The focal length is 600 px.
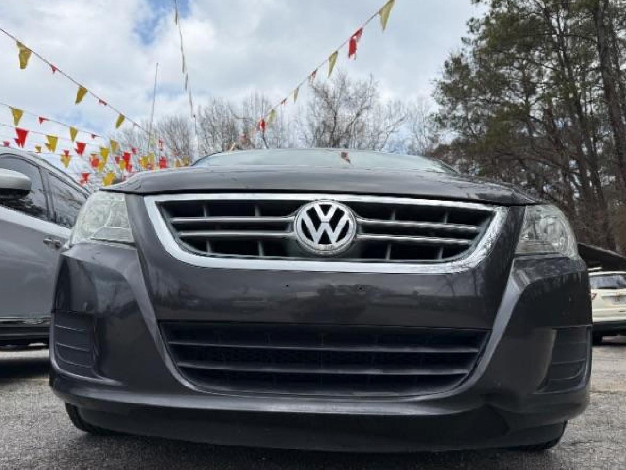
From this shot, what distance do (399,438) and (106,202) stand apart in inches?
49.7

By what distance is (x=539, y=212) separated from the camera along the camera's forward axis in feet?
6.83

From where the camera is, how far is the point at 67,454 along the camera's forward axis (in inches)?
92.9

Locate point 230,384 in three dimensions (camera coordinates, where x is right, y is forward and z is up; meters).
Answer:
(-0.25, 1.80, -0.45)

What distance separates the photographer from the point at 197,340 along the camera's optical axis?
5.95 feet

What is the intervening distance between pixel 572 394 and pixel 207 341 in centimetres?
116

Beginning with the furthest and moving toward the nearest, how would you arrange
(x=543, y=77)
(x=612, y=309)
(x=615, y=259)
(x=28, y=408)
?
(x=543, y=77) > (x=615, y=259) > (x=612, y=309) > (x=28, y=408)

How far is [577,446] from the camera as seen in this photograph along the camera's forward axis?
8.47 ft

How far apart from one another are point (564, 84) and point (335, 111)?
9.96m

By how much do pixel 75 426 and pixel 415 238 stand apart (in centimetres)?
175

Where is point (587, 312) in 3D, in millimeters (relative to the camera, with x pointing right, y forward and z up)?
(910, 1983, -256)

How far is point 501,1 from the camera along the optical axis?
2180 cm

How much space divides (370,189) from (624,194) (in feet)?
67.0

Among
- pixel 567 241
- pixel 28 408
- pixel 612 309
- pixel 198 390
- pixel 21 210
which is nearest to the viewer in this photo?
pixel 198 390

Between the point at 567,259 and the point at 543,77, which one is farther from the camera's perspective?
the point at 543,77

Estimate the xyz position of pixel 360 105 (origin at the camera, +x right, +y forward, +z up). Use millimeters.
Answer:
(2152, 27039, 5799)

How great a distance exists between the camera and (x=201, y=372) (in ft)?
5.97

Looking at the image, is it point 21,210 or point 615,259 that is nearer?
point 21,210

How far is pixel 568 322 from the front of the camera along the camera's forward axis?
1909mm

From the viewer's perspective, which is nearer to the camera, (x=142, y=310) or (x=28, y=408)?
(x=142, y=310)

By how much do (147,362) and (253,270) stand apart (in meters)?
0.42

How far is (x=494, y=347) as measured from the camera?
178 centimetres

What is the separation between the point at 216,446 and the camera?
8.02 ft
